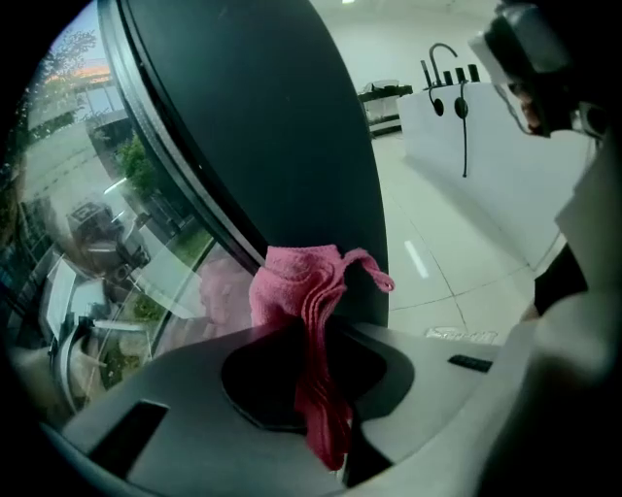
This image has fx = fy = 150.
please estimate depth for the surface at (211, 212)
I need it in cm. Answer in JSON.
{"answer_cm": 9}
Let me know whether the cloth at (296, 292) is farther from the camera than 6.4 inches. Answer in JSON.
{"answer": false}
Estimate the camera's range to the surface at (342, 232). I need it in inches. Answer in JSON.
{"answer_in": 4}
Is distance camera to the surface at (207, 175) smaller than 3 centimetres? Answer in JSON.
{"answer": false}
